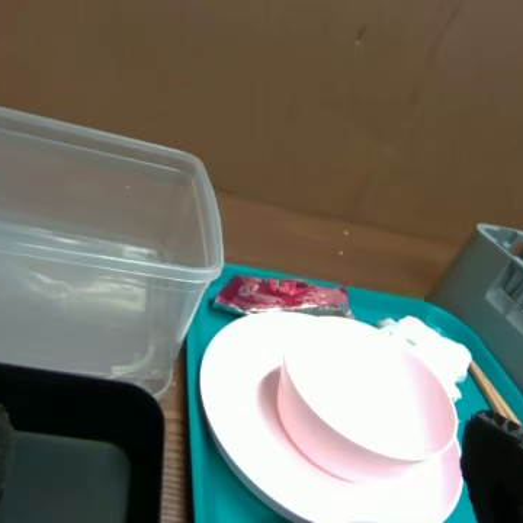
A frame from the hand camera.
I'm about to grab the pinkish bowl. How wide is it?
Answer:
About 0.11 m
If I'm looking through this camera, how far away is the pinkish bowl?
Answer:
About 0.34 m
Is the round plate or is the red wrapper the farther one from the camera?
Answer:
The red wrapper
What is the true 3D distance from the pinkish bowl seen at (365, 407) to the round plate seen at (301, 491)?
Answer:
About 0.10 m
